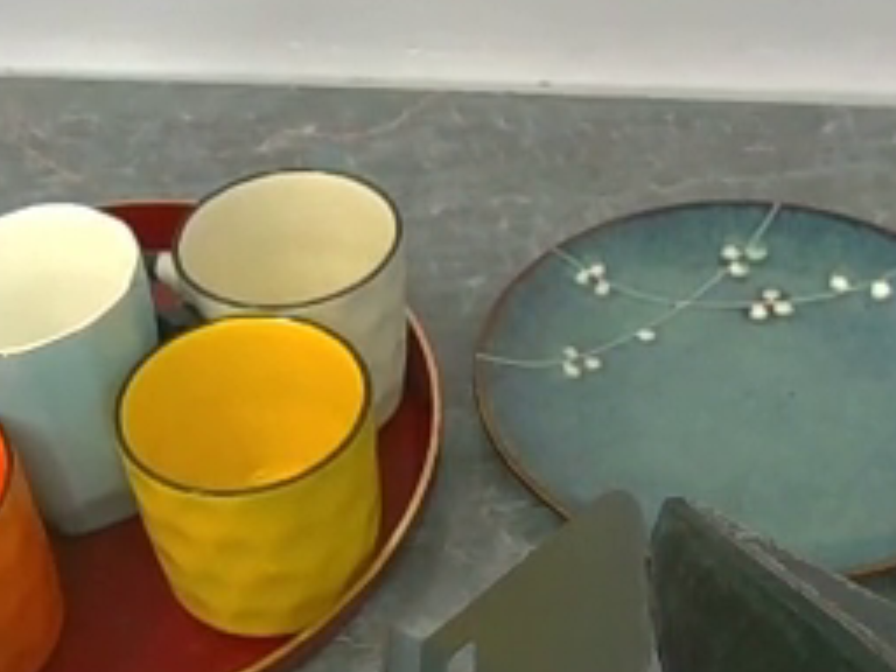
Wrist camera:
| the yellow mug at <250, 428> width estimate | 82 mm |
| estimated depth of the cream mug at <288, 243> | 547 mm |
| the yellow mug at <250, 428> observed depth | 510 mm |
